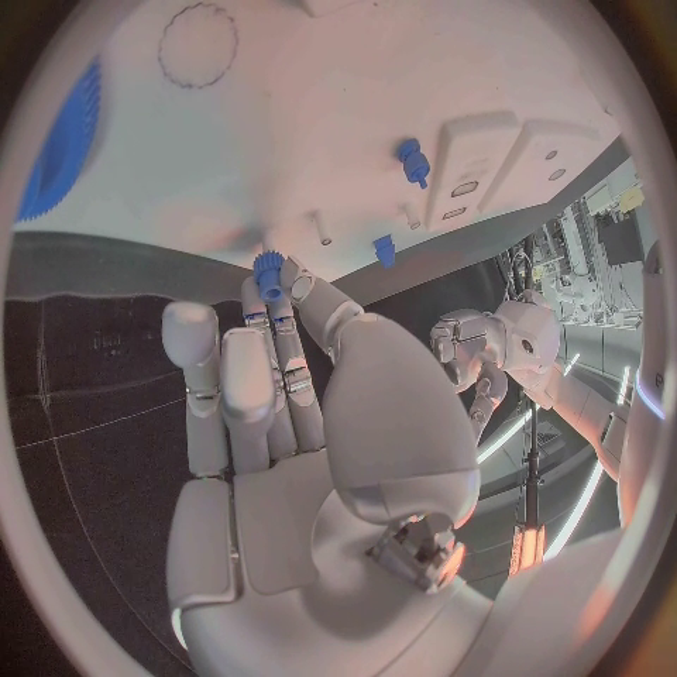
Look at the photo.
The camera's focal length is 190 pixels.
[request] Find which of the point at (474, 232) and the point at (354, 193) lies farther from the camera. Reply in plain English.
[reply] the point at (474, 232)
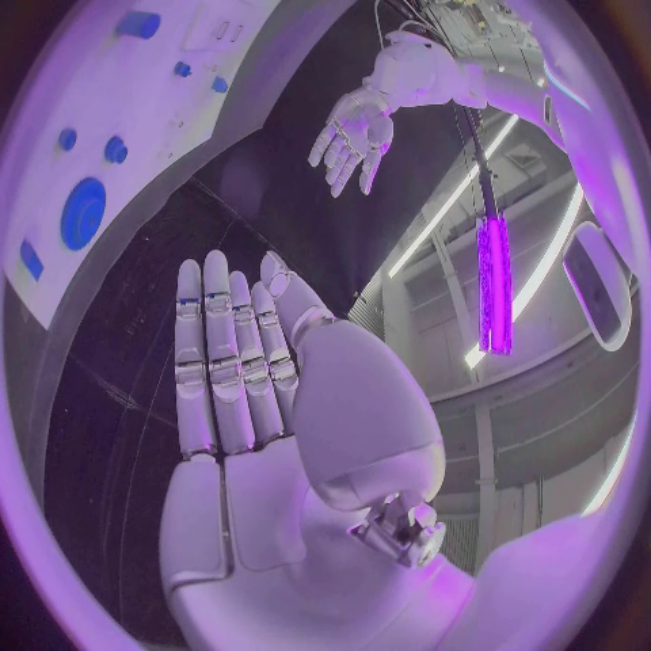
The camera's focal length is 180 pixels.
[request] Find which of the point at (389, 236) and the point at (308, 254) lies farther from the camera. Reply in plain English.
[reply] the point at (389, 236)
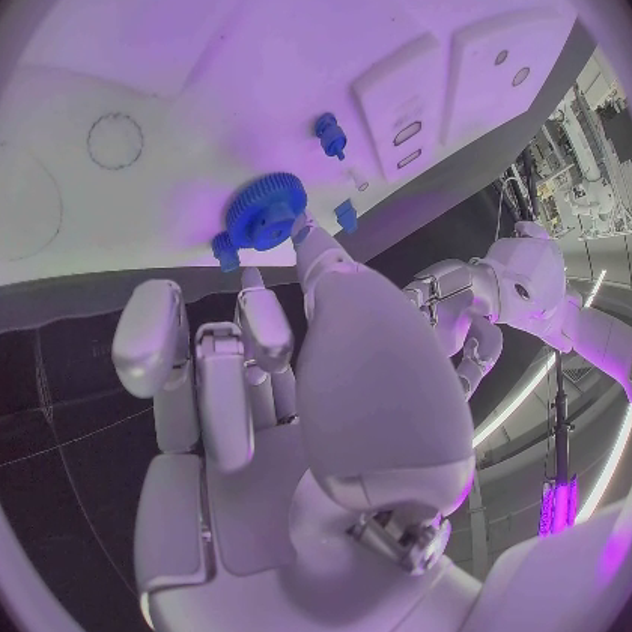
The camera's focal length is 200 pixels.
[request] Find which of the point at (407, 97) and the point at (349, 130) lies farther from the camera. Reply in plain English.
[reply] the point at (349, 130)
